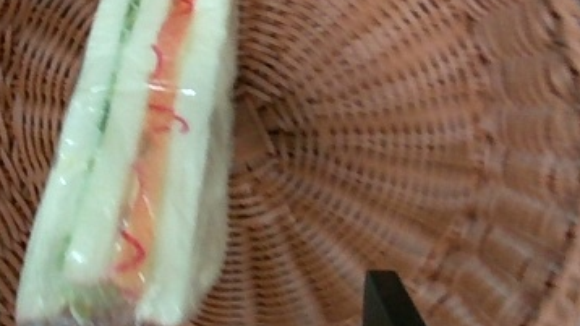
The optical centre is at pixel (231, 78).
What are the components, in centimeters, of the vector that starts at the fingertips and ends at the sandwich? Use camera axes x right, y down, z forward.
(-1.4, -3.2, 3.7)
